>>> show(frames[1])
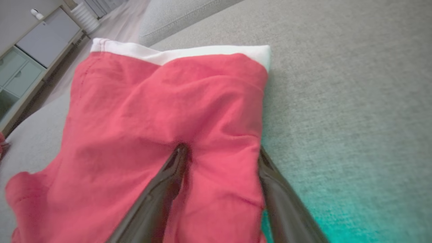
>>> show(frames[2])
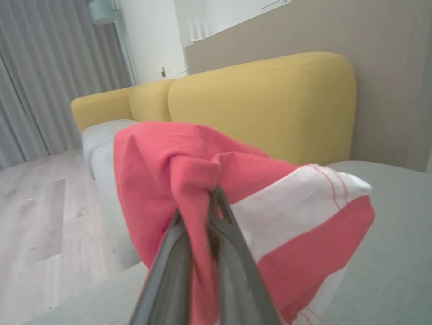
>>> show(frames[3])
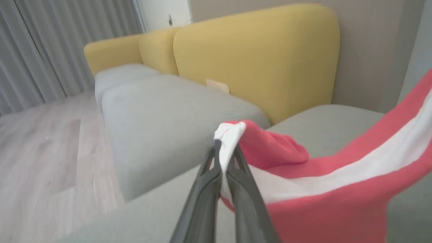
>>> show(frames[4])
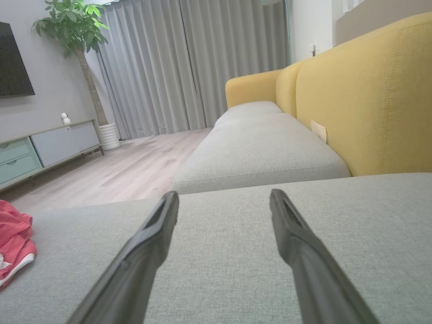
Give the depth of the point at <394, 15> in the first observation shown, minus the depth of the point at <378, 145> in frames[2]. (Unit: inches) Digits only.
-28
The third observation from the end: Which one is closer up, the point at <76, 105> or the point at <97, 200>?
point at <97, 200>
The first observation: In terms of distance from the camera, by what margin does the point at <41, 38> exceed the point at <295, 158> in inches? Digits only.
65
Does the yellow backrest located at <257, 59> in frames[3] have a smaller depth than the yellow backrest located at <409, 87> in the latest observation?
no
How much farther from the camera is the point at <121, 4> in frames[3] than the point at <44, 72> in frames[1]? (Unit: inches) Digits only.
53
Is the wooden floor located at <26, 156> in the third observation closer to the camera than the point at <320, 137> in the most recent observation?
no
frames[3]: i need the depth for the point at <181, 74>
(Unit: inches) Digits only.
60
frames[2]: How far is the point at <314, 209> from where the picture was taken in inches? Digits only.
4
